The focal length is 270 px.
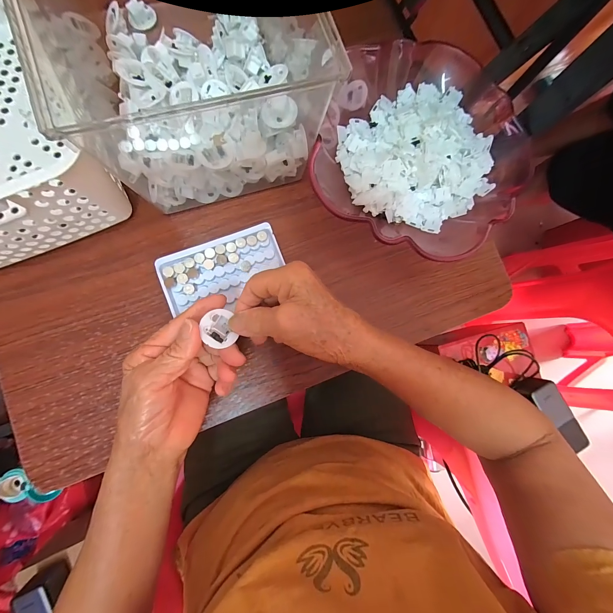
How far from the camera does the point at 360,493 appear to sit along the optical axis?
0.278 meters

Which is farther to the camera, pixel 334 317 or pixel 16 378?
pixel 16 378

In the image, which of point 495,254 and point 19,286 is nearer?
point 19,286

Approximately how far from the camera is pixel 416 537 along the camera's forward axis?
0.699ft

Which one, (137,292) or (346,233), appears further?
(346,233)

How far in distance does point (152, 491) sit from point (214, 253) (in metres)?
0.218

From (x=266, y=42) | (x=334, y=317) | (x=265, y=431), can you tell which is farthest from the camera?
(x=265, y=431)

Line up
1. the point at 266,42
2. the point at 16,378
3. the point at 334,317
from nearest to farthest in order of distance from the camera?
the point at 334,317 < the point at 16,378 < the point at 266,42

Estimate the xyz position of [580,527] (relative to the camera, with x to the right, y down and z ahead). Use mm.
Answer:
(184, 148, 179)

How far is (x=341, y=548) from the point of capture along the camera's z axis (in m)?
0.218

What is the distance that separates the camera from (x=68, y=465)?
0.265m

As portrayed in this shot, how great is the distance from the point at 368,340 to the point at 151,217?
281 millimetres

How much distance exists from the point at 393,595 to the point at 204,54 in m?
0.534

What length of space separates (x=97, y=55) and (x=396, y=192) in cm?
37.7

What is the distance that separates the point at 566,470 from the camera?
0.211m

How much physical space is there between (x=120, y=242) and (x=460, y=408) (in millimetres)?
379

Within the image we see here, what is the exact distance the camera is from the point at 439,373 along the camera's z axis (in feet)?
0.698

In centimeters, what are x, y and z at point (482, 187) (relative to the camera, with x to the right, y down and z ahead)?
(21.3, -14.5, 32.3)

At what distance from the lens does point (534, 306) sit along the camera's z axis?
63.8 cm

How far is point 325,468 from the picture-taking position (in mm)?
303

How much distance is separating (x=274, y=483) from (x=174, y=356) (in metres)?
0.195

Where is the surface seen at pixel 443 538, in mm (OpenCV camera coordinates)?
(107, 181, 208)

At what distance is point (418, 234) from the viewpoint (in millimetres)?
328
